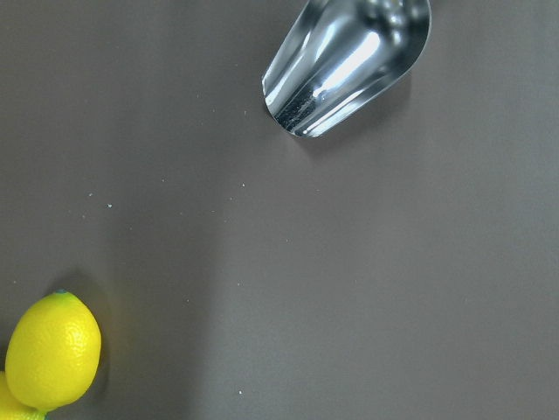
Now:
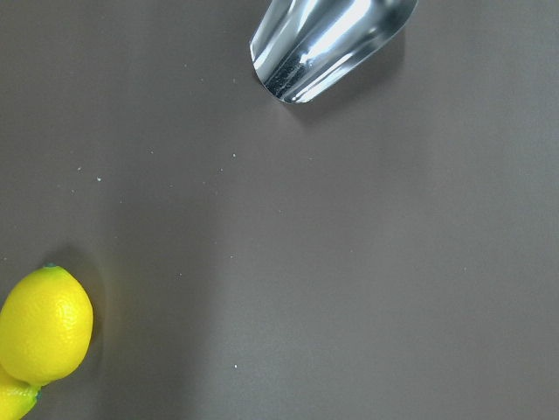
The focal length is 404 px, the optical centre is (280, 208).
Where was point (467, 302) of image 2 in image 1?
[468, 333]
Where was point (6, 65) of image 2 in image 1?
[20, 90]
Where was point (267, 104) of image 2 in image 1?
[277, 137]
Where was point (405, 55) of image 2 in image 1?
[412, 92]
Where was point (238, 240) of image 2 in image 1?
[246, 268]
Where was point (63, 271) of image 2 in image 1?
[73, 297]
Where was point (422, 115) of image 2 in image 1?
[427, 150]
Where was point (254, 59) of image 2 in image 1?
[266, 94]
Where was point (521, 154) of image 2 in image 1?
[521, 190]
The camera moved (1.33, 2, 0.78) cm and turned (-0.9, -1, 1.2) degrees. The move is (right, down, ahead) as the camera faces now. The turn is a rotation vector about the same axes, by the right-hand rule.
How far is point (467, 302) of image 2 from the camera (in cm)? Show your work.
Same point in image 1: (468, 333)
Lens distortion: small
Without the rotation = (468, 333) rotated by (0.9, 1, -1.2) degrees = (478, 323)
Shift in y = 323 − 302 = 21 px
Pixels from centre = 323 − 208 = 115 px
Depth = (focal length × move down − pixels from centre × move ahead) ÷ shift = (404 × 2 − 115 × 0.78) ÷ 21 = (808 − 89.7) ÷ 21 = 718.3 ÷ 21 = 34.2 cm
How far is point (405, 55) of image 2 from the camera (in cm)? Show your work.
Same point in image 1: (412, 92)
Lens distortion: small
Without the rotation = (412, 92) rotated by (0.9, 1, -1.2) degrees = (418, 82)
Shift in y = 82 − 55 = 27 px
Pixels from centre = 82 − 208 = -126 px
Depth = (focal length × move down − pixels from centre × move ahead) ÷ shift = (404 × 2 − (-126) × 0.78) ÷ 27 = (808 − (-98.28)) ÷ 27 = 906.28 ÷ 27 = 33.6 cm
